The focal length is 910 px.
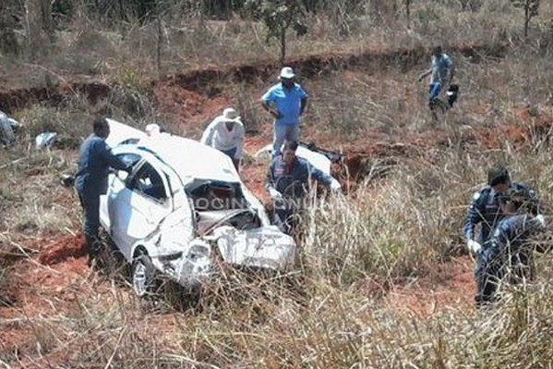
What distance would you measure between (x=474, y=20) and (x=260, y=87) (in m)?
11.1

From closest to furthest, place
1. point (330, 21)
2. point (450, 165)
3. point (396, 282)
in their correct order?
1. point (396, 282)
2. point (450, 165)
3. point (330, 21)

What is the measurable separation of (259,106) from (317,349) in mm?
13499

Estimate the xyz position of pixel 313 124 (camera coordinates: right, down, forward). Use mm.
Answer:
(735, -1195, 18110)

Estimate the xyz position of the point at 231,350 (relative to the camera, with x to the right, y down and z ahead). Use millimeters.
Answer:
(-320, 1169, 6433)

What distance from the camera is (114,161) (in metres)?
10.4

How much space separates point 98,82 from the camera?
19.0m

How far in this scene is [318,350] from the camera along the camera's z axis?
5753 mm

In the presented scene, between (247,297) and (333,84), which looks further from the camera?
(333,84)

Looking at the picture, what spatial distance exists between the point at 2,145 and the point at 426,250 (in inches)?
322

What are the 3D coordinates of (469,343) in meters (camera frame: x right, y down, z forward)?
(1.20, 0.99, 5.64)

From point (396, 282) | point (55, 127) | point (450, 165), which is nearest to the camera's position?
point (396, 282)

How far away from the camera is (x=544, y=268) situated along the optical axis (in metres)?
6.60

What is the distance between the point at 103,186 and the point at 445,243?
396cm

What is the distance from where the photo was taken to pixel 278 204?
33.8 feet

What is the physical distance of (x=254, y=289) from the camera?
666cm

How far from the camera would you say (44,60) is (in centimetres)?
2027

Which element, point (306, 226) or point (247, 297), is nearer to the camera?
point (247, 297)

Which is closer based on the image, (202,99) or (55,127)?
(55,127)

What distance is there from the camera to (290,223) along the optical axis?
990cm

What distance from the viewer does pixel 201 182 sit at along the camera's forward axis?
390 inches

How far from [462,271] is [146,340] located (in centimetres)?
447

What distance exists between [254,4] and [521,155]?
11160 mm
